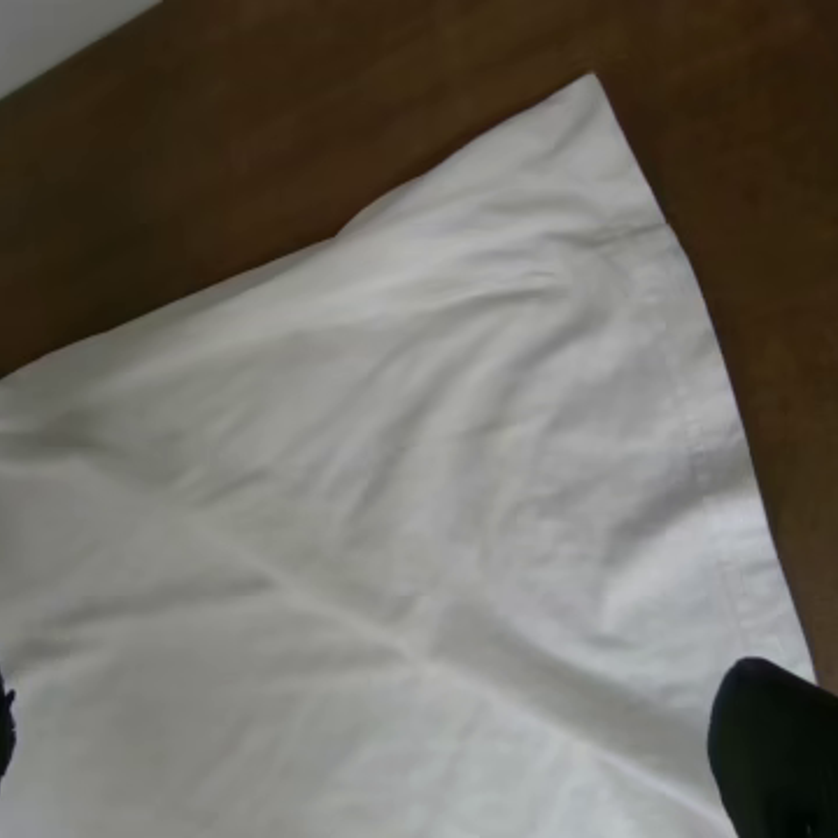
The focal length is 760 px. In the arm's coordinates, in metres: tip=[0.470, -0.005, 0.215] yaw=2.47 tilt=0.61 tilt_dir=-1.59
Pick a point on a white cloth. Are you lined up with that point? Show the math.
White cloth: pixel (338, 536)
Spot straight below the gripper: (583, 527)
Error right in the image ~ -0.107 m
Error up in the image ~ -0.008 m
Image right, in the arm's axes = (cos(yaw), sin(yaw)) = (cos(2.47), sin(2.47)) = (-0.783, 0.622)
Image up, in the arm's axes = (-sin(yaw), cos(yaw)) = (-0.622, -0.783)
Move = error right * image right + error up * image up = -0.107 * (-0.783, 0.622) + (-0.008) * (-0.622, -0.783) = (0.089, -0.060) m
Goal = tip + move = (0.470, -0.005) + (0.089, -0.060) = (0.559, -0.065) m
Length of the move = sqrt(0.089**2 + (-0.060)**2) = 0.107 m
Lined up (within 0.02 m)? 0.107 >= 0.02, so no
